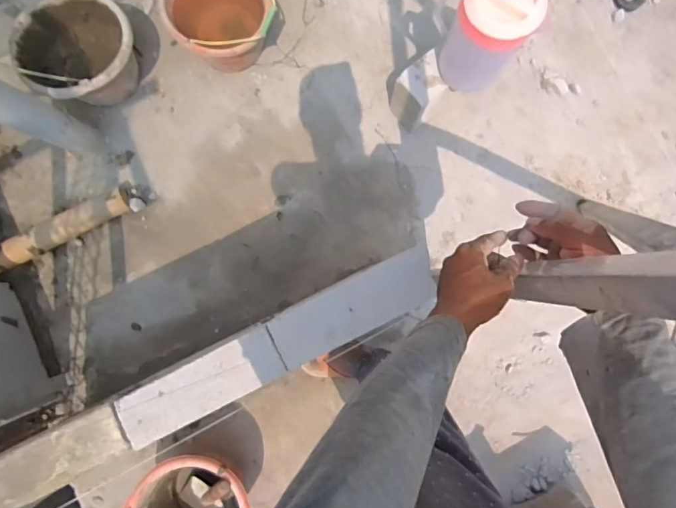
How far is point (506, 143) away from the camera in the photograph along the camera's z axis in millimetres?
1255

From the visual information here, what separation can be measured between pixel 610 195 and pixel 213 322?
1.219 meters

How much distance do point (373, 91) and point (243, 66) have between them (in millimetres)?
400

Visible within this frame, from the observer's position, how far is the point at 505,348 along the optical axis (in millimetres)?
1212

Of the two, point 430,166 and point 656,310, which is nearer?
point 656,310

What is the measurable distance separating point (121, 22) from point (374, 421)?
122.3 centimetres

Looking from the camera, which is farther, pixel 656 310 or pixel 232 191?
pixel 232 191

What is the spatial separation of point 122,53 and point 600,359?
47.99 inches

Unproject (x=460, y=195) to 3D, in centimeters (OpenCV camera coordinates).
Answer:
(35.8, -17.3, 125.5)

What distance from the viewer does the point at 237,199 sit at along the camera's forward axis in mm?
1257

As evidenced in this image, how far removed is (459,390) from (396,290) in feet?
2.399

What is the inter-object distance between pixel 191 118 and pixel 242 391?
95.2 cm

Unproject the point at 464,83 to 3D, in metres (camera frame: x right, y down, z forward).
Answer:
(0.316, -0.426, 1.064)

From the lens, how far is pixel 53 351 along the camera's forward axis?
4.049 feet

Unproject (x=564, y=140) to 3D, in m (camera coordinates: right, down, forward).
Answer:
(0.667, -0.335, 1.257)

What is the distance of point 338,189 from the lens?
49.66 inches

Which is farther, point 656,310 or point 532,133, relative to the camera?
point 532,133

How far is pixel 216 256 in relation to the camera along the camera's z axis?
1.250 meters

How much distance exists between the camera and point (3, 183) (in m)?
1.269

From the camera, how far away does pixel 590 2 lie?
1299 mm

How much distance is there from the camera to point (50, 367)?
3.992 ft
